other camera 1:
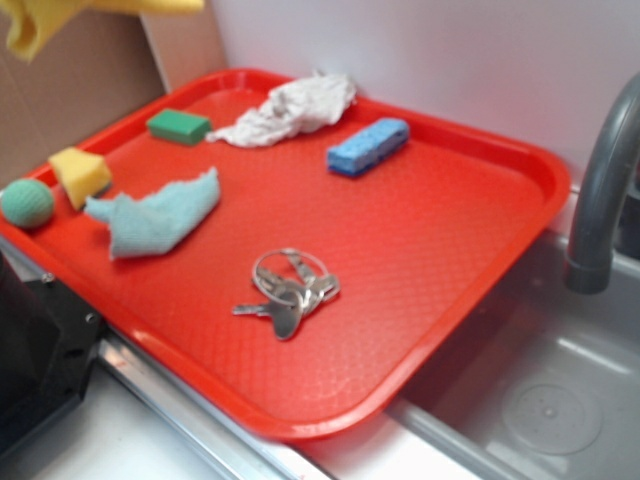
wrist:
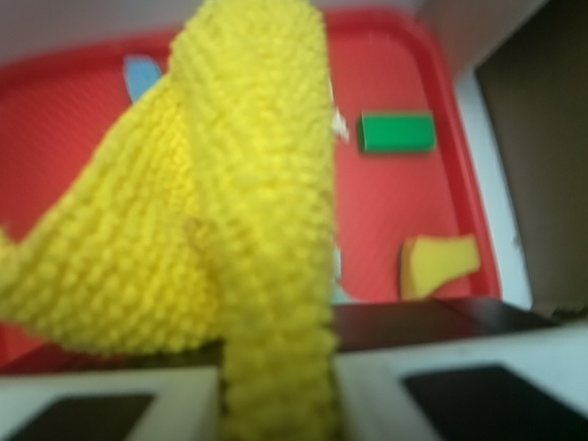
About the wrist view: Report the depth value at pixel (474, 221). I'd estimate 28.0 cm.
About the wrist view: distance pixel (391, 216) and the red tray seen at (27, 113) Somewhere around 32.1 cm.
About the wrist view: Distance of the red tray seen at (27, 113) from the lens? 26.9 cm or so.
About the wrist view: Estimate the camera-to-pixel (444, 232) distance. Roughly 29.1 cm from the viewpoint.
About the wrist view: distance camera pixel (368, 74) Close to 30.5 cm.
